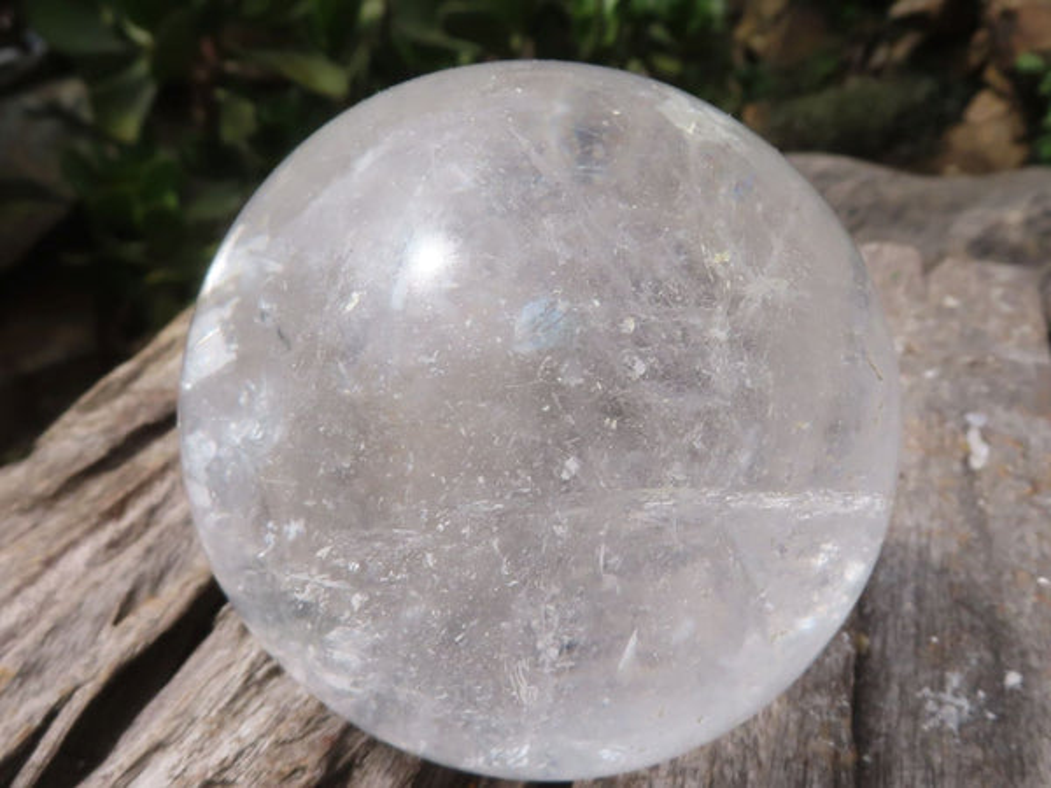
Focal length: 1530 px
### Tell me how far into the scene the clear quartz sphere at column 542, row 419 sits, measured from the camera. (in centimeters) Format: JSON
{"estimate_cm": 15.0}

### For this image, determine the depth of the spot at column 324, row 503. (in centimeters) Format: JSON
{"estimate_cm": 15.6}

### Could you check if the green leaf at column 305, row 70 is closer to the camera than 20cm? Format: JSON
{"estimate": false}

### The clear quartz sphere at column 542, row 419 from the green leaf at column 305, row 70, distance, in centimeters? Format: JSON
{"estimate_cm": 24.0}

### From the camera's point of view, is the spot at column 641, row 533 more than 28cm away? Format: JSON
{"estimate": false}

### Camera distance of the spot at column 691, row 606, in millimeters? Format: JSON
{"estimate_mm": 155}

